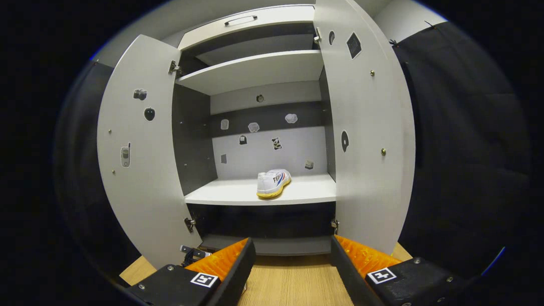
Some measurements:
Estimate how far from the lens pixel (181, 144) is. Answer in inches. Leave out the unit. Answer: 19.7
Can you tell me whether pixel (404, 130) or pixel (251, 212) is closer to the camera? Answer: pixel (404, 130)
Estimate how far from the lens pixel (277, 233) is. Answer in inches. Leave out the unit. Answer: 20.6
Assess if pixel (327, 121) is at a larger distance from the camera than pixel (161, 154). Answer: Yes
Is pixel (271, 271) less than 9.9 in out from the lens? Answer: No
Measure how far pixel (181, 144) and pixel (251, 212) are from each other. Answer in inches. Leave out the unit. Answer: 18.5
